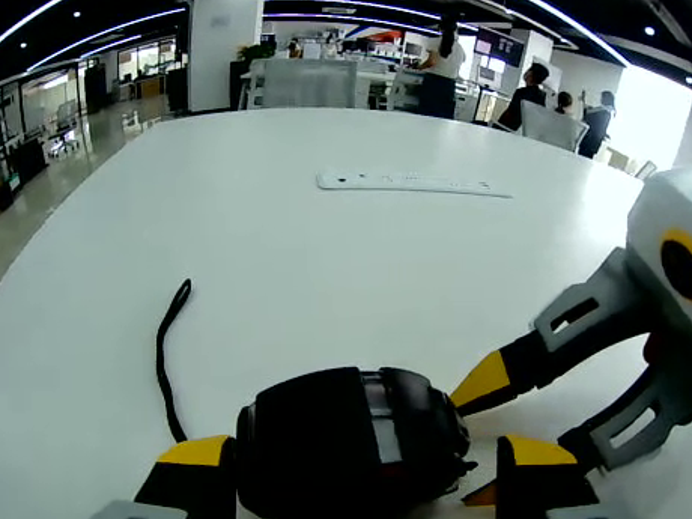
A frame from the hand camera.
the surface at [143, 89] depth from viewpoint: 176 inches
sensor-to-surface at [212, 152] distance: 20 inches
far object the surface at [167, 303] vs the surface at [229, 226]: the surface at [229, 226]
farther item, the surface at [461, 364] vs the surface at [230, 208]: the surface at [230, 208]
